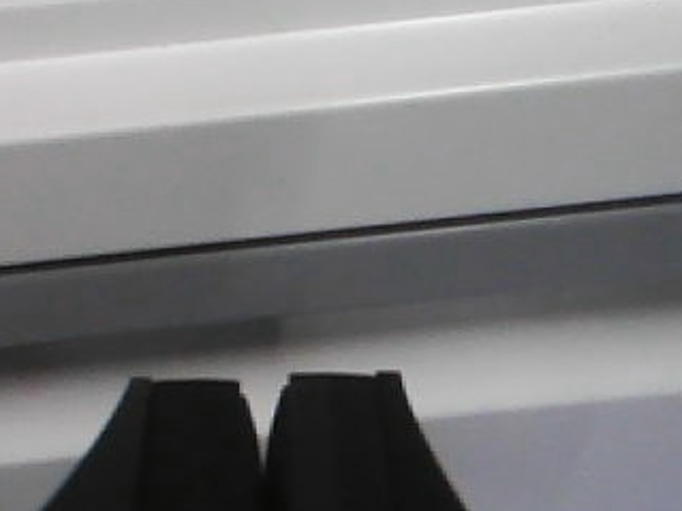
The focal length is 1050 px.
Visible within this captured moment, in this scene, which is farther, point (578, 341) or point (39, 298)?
point (578, 341)

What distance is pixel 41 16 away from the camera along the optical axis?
0.576ft

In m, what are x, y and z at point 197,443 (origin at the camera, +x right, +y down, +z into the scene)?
(-0.013, 0.018, 0.100)

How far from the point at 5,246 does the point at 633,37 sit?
106mm

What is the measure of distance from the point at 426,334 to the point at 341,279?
0.025m

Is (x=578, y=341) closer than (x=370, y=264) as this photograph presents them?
No

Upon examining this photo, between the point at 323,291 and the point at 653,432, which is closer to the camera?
the point at 323,291

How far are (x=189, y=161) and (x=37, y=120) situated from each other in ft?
0.080

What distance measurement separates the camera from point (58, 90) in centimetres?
16.5

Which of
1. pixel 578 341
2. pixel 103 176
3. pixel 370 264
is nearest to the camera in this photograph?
pixel 103 176

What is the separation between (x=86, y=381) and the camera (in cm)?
19.8

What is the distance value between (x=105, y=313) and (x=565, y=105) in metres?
0.084

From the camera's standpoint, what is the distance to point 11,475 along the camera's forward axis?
0.649 feet

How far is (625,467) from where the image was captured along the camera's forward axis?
0.704 ft

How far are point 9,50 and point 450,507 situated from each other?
0.116 metres

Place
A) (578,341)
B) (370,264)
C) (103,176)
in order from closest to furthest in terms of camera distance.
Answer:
(103,176) → (370,264) → (578,341)

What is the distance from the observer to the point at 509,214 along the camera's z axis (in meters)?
0.181

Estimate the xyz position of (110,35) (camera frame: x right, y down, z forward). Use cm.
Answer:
(-3.9, -3.7, 17.3)

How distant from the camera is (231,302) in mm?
183

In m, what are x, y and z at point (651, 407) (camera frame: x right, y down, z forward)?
(0.058, 0.028, 0.206)

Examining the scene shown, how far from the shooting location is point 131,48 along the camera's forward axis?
171 mm

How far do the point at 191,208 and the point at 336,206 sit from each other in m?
0.023

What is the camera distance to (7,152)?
0.158 m
